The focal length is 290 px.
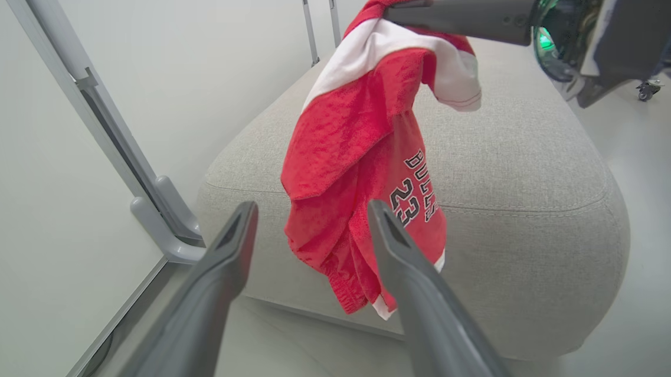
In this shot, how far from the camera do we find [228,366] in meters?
0.527

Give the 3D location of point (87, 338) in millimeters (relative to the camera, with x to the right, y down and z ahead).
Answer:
(-475, 289, 507)

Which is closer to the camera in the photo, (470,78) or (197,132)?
(470,78)

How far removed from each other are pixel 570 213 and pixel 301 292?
0.342 m

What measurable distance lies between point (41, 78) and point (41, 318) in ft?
1.313

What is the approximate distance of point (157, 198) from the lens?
2.183ft

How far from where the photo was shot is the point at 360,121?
0.177 m

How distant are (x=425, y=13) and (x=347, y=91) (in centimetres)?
6.2

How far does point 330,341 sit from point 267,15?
3.597 ft

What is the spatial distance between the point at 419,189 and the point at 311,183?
0.276 ft

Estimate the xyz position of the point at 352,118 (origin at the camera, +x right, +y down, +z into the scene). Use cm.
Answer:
(1.0, -4.3, 17.6)

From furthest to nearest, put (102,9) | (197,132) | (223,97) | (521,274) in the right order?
(223,97) → (197,132) → (102,9) → (521,274)

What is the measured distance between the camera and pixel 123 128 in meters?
0.570

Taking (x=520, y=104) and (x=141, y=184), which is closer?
(x=520, y=104)

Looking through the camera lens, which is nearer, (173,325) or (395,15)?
(173,325)

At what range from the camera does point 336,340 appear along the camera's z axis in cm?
54.1

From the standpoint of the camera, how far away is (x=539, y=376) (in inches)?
17.41

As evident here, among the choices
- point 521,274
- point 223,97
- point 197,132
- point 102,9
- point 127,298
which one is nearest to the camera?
point 521,274

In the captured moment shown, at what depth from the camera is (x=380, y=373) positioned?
485mm

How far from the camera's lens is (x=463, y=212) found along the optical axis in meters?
0.298

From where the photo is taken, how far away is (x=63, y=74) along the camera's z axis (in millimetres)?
459

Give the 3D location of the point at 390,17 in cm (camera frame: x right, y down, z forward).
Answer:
(3.3, -10.4, 17.5)

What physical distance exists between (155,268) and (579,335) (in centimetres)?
77.9
